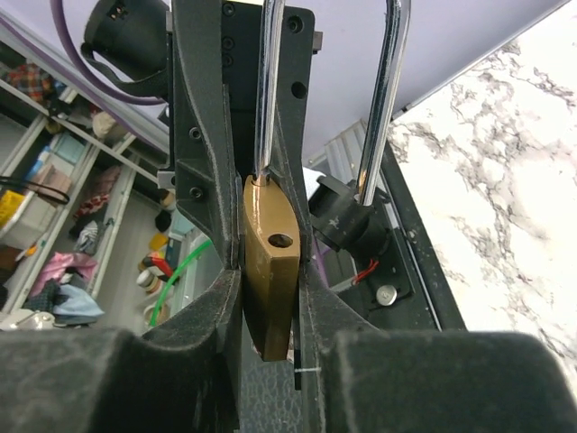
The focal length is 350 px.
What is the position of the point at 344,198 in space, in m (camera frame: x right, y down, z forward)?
(0.065, -0.026, 0.433)

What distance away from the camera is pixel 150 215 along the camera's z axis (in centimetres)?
292.1

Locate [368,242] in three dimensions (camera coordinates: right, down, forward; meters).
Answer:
(0.106, 0.032, 0.487)

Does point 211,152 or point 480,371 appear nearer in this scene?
point 480,371

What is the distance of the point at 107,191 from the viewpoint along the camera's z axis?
2.582 meters

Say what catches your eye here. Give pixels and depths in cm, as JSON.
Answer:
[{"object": "padlock", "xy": [270, 301], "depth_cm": 10.8}]

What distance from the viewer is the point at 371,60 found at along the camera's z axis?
0.618 m

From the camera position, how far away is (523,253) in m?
0.393

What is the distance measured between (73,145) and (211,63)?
2608mm

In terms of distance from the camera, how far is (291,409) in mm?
493

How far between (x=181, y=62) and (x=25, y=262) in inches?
84.37

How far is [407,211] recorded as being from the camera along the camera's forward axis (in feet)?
1.749

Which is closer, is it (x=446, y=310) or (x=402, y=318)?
(x=446, y=310)

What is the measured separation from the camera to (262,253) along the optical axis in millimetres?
104

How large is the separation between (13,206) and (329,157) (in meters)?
1.866

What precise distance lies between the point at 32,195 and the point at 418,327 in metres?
2.131

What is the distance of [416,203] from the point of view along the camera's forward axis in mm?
526
